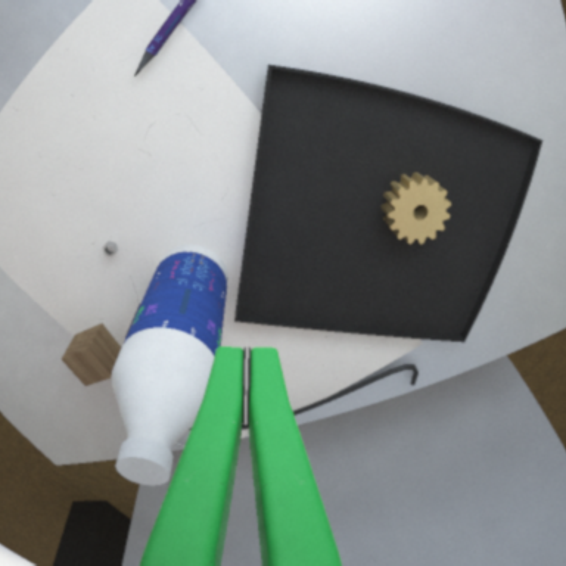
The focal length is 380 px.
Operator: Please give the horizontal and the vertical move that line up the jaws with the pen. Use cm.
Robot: left 6.5 centimetres / up 13.1 centimetres
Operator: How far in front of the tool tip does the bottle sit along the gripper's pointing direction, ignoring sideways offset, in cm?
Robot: about 8.1 centimetres
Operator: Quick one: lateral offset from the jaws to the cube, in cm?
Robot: left 15.8 centimetres
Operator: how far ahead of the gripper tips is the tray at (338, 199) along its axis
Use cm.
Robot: about 22.7 centimetres
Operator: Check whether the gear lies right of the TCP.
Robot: yes
